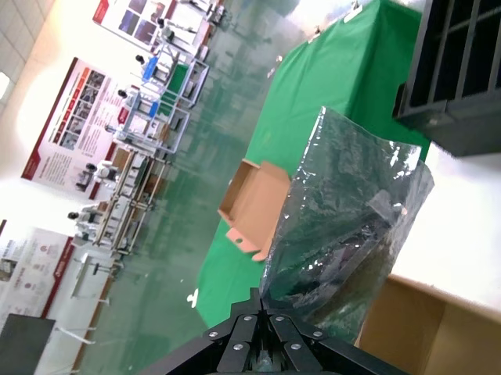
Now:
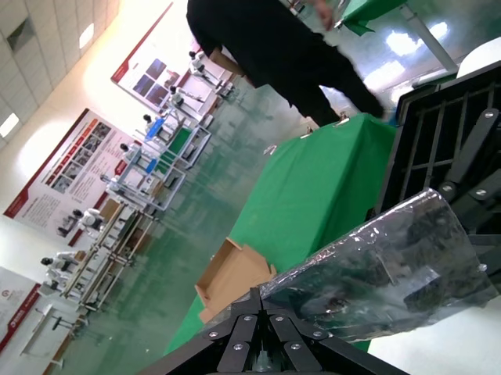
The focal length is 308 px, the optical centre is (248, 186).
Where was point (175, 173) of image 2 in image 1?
[179, 113]
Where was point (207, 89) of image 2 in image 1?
[197, 17]
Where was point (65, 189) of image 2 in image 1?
[73, 145]
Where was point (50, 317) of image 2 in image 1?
[88, 264]
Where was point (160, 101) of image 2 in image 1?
[150, 38]
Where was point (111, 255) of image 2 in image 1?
[131, 202]
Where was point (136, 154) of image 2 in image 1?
[136, 99]
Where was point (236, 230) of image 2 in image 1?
[251, 152]
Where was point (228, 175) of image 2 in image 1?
[233, 108]
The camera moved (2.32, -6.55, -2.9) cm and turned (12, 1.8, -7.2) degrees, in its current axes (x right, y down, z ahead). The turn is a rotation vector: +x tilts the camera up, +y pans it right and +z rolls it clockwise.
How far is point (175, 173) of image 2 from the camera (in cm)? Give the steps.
Same point in image 1: (179, 113)
Lens distortion: small
With the camera's turn undone = (179, 113) rotated by (-12, -1.8, 7.2) degrees = (176, 170)
Parallax in y = 170 − 173 = -3 px, too small to triangulate
Estimated depth ≈ 737.3 cm
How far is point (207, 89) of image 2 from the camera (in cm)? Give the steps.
Same point in image 1: (197, 17)
Lens distortion: small
With the camera's turn undone = (197, 17) rotated by (-12, -1.8, 7.2) degrees = (208, 88)
Parallax in x = 208 − 207 = 1 px, too small to triangulate
Estimated depth ≈ 870.4 cm
